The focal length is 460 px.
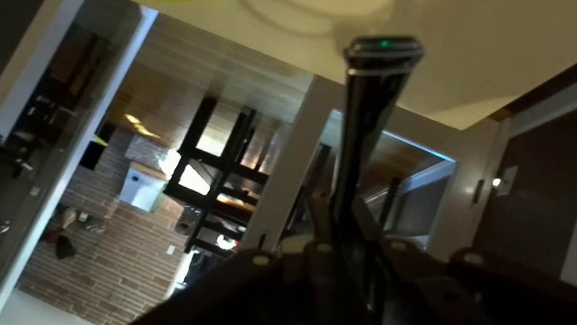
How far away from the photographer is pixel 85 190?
4.97 metres

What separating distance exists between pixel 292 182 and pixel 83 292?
12.036ft

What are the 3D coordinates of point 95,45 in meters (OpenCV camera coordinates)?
(-1.232, -0.747, 2.830)

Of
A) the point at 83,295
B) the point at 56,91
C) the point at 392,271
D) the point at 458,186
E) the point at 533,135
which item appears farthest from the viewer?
the point at 83,295

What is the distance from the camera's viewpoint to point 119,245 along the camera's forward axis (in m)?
4.72

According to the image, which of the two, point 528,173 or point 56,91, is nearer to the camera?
point 528,173

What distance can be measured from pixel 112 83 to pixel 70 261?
11.493ft

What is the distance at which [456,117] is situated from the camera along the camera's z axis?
0.40m

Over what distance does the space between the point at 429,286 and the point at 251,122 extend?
3.36m

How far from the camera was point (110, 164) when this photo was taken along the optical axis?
5105mm

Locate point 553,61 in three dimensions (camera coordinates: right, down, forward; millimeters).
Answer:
(160, -61, 289)

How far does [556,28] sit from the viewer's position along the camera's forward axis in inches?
10.33

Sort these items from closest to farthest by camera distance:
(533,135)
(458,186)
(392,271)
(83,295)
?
1. (392,271)
2. (533,135)
3. (458,186)
4. (83,295)

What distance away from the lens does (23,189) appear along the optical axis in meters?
1.81

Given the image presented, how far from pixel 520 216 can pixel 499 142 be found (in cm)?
43.2

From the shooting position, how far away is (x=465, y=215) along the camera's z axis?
5.959ft

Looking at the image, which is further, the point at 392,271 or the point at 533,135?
the point at 533,135

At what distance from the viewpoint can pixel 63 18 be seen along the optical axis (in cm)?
110.0

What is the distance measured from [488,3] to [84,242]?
5.07 meters

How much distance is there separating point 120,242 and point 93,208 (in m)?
0.52

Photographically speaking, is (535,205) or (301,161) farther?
(301,161)

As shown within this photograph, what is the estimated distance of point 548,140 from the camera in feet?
5.03

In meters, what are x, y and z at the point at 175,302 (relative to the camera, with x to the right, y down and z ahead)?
(-0.026, 0.032, 0.101)
